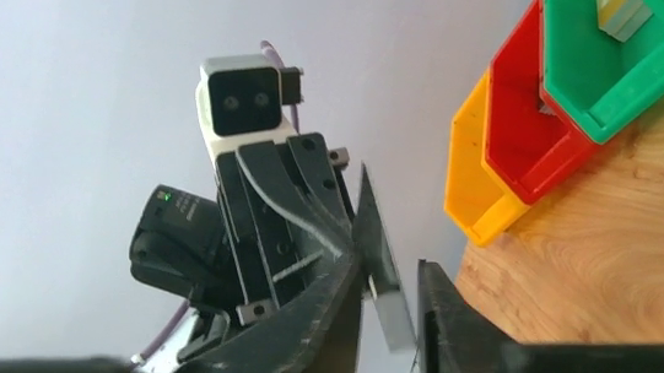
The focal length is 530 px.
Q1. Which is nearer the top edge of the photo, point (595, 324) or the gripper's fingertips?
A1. The gripper's fingertips are closer to the top edge than point (595, 324).

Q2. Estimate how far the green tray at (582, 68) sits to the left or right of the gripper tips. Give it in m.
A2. 0.156 m right or so.

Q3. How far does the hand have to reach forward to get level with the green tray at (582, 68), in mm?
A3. 305 mm along the approach axis.

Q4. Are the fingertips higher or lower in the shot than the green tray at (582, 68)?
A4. The fingertips are lower in the shot.

